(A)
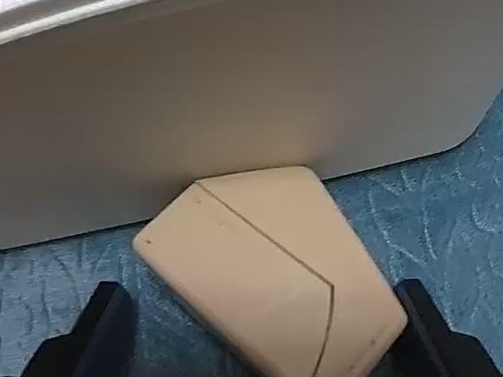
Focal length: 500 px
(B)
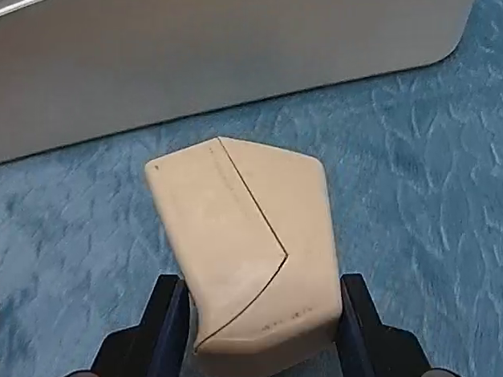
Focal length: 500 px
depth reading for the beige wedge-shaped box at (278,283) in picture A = 10.1 centimeters
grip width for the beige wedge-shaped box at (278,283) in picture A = 3.7 centimeters
